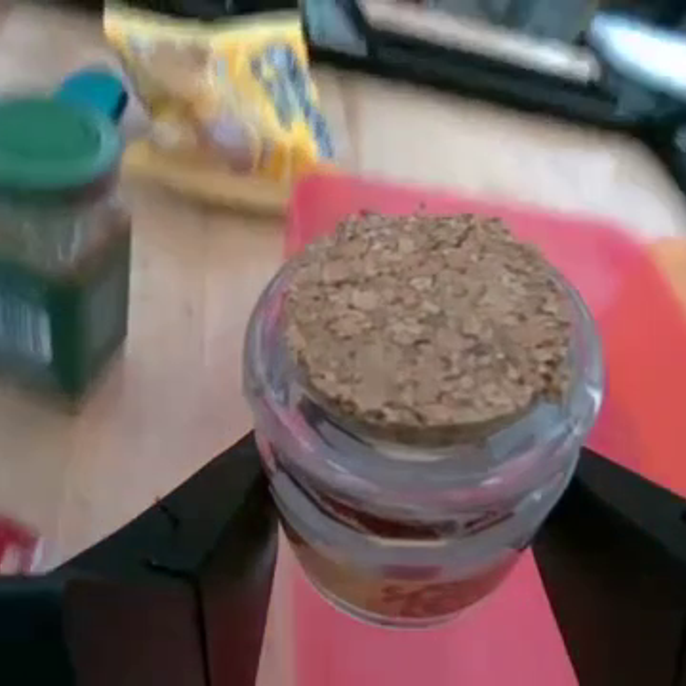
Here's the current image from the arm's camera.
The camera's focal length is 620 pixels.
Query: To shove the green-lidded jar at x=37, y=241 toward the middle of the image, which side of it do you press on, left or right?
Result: left
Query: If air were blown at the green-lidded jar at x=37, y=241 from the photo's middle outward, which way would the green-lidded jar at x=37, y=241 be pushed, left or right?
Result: left
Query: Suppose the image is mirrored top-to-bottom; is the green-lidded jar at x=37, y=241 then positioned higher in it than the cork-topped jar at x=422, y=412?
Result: no
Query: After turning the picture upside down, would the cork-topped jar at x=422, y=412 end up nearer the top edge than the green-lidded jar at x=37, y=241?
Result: yes
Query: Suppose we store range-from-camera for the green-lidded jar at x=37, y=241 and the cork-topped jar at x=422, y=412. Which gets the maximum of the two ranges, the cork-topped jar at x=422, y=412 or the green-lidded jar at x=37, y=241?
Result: the green-lidded jar
